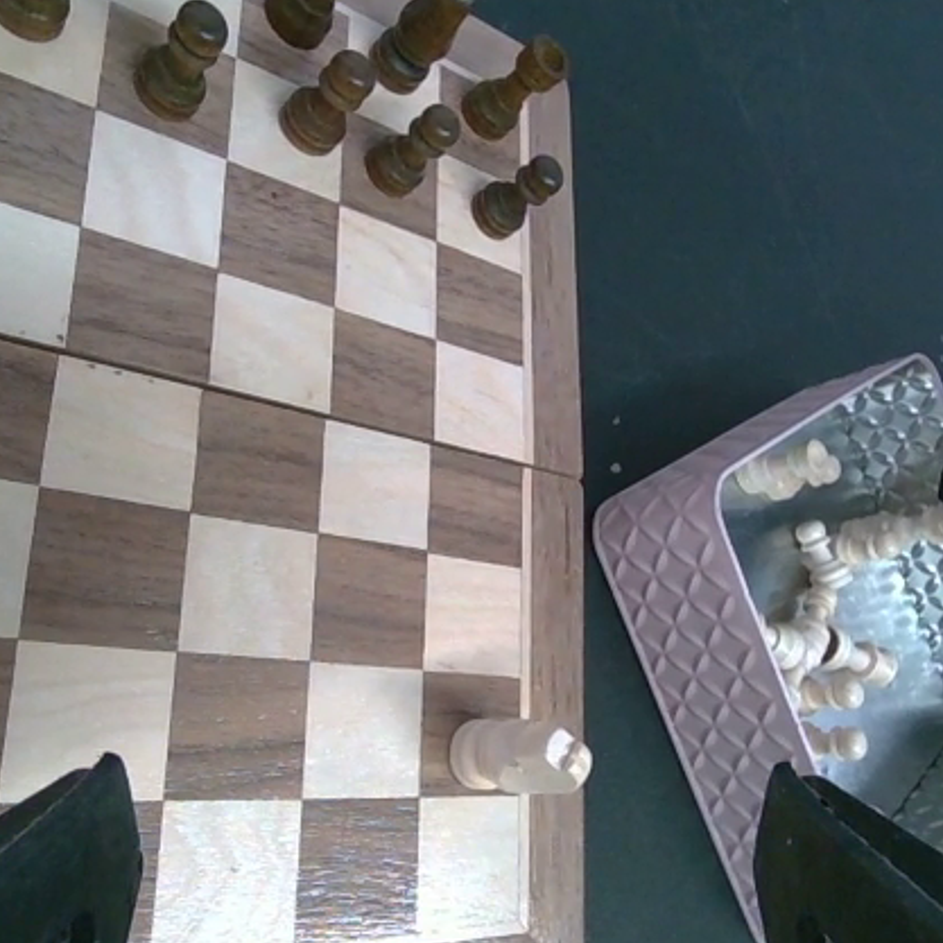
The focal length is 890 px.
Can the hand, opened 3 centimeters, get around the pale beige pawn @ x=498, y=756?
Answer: yes
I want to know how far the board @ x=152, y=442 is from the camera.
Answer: 19 centimeters
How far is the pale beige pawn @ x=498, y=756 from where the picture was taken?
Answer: 20 centimeters
